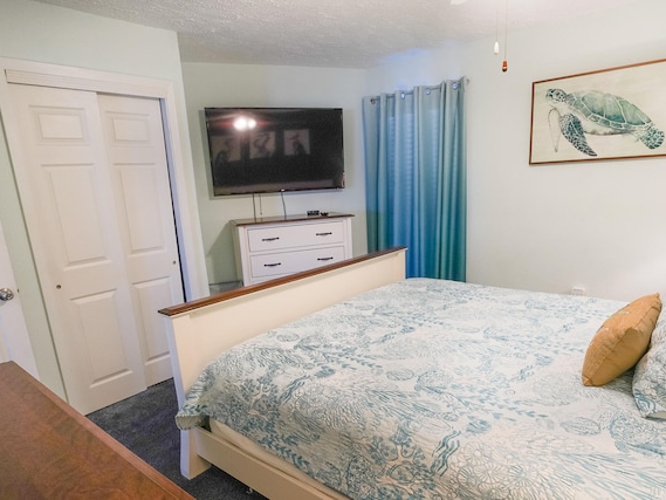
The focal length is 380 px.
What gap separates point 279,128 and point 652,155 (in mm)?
2841

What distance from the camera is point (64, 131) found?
7.01 ft

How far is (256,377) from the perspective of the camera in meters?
1.44

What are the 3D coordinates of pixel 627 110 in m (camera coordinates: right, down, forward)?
(2.01, -0.95, 2.61)

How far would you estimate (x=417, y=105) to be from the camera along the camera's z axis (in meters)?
3.48

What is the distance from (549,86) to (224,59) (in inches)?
105

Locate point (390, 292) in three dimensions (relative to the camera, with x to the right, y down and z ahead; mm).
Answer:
(356, 263, 2349)

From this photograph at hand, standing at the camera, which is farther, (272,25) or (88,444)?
(272,25)

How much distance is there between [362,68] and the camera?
12.6 ft

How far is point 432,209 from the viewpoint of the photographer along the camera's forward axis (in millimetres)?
3596

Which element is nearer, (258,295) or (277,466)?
(277,466)

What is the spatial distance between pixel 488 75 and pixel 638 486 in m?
3.11

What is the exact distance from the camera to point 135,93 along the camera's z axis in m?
2.37

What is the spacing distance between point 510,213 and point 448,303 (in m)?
1.59

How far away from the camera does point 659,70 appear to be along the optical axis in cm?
247

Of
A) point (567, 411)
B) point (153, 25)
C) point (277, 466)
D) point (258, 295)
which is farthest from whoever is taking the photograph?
point (153, 25)

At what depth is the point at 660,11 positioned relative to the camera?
244cm

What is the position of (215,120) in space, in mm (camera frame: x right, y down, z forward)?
(-1022, -1132, 3250)

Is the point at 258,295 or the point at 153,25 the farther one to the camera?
the point at 153,25

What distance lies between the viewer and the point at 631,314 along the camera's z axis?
1.36m

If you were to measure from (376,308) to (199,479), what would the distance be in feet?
3.92

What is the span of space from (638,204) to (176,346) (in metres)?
3.10

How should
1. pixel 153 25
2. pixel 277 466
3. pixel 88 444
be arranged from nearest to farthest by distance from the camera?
pixel 88 444 < pixel 277 466 < pixel 153 25
